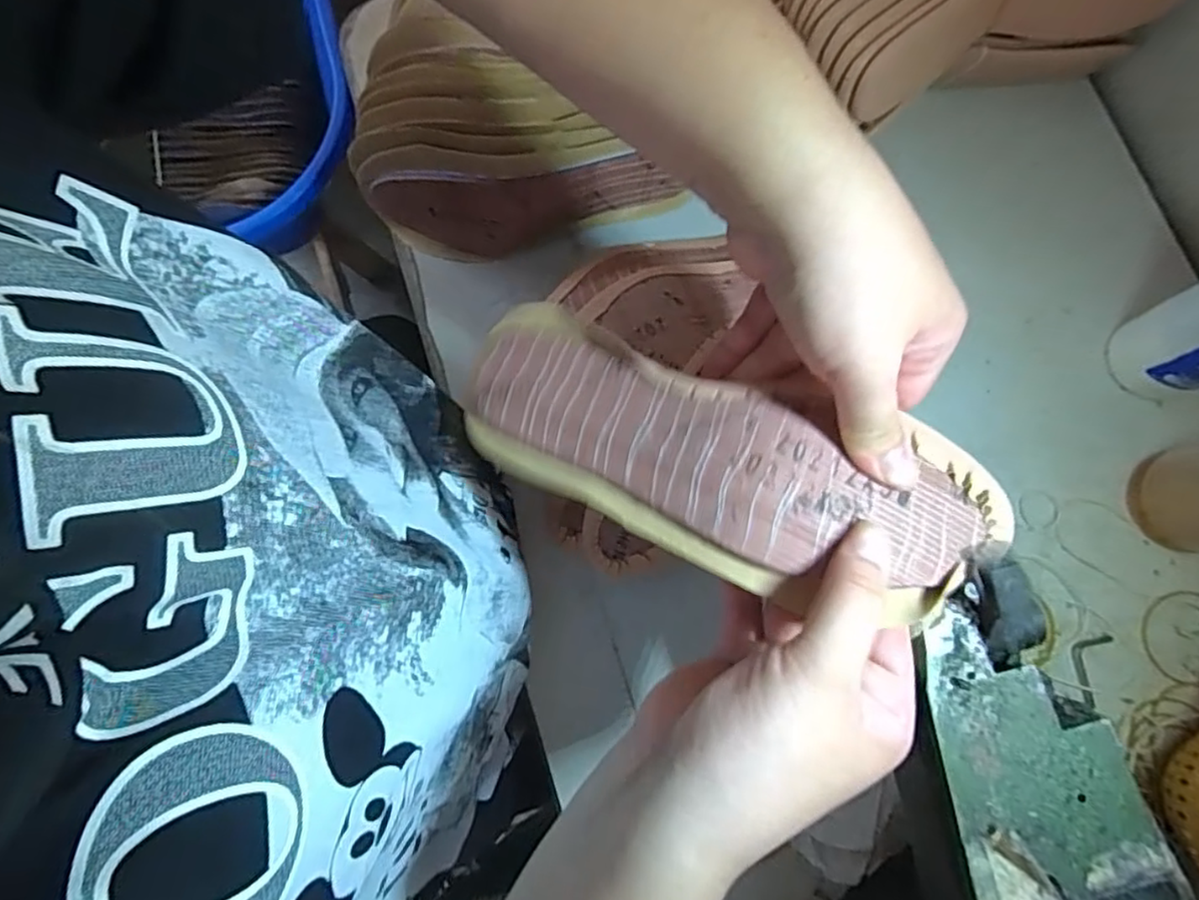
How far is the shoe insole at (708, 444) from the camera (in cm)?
27.7
